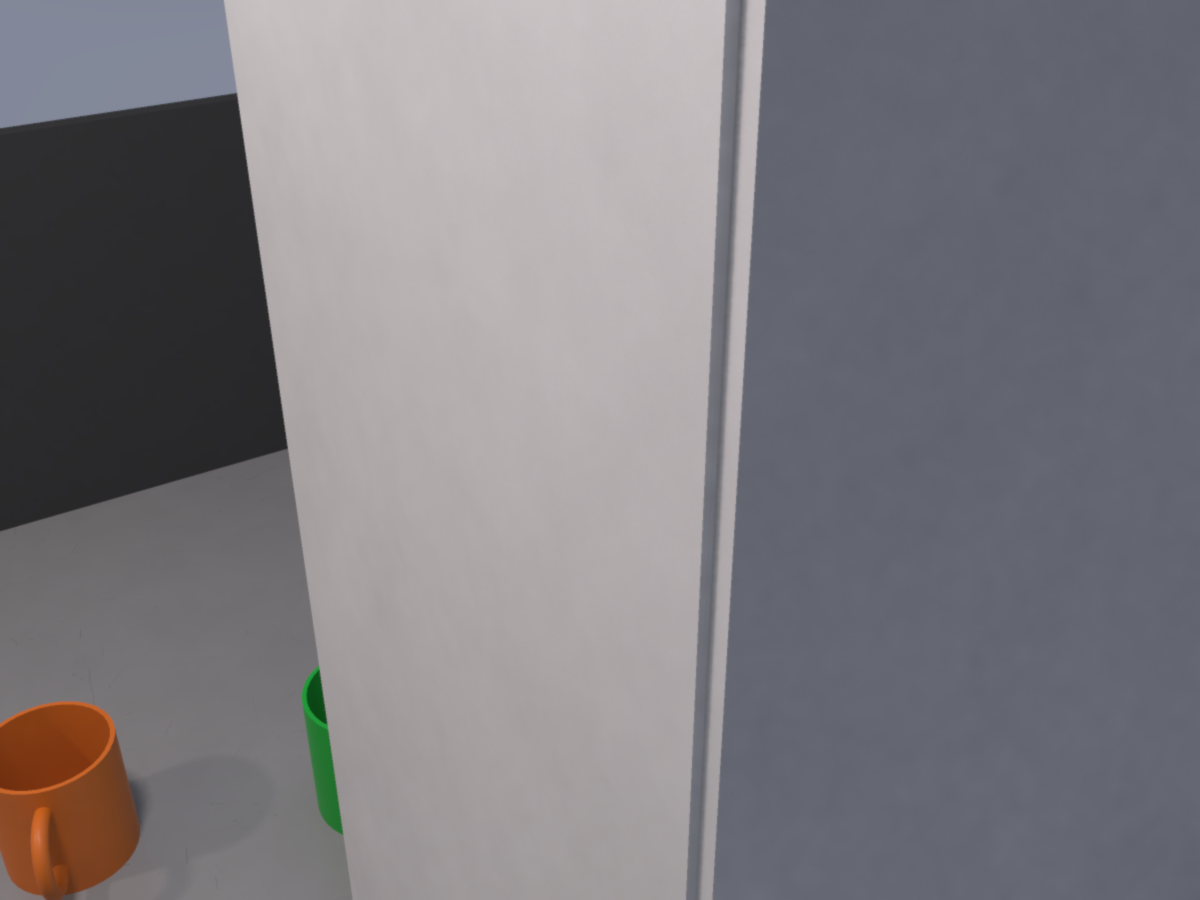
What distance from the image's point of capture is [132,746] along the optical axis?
92.9 centimetres

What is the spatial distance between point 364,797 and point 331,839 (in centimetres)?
18.0

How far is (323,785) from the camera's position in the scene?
0.844m

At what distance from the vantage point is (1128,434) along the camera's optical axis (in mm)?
376

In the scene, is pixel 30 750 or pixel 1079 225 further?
pixel 30 750

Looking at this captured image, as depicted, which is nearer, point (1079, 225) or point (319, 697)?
point (1079, 225)

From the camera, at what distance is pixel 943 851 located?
427 millimetres

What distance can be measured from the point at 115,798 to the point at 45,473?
0.454m

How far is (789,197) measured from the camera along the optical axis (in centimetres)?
26.8

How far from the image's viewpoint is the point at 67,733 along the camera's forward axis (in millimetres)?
850

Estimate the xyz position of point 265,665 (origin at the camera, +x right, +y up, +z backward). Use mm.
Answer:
(-261, -168, -1007)

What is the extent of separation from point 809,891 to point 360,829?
0.395 metres

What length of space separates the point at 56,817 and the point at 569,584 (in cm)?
54.2

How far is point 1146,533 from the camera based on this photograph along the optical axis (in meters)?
0.407

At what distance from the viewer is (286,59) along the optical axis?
0.481 meters

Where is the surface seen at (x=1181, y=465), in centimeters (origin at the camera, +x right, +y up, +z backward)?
(18.0, -0.5, -40.0)

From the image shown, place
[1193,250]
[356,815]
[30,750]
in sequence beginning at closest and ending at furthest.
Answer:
[1193,250]
[356,815]
[30,750]

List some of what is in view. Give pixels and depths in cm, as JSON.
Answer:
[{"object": "mug", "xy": [70, 811], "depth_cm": 78.6}]
